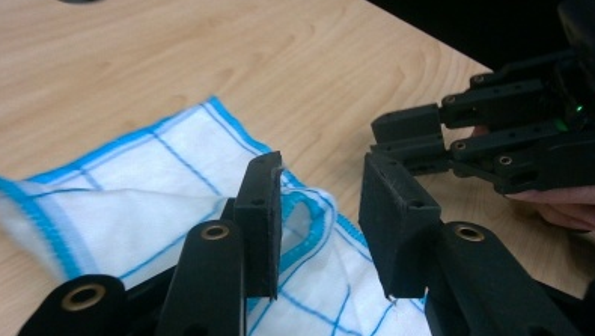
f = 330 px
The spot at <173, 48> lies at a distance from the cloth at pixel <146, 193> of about 157 millimetres.
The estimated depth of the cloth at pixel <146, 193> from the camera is 164 millimetres.
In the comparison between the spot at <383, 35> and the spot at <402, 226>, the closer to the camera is the spot at <402, 226>.
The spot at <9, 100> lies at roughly 208 millimetres from the camera.
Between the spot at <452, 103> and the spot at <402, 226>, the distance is 145 millimetres.
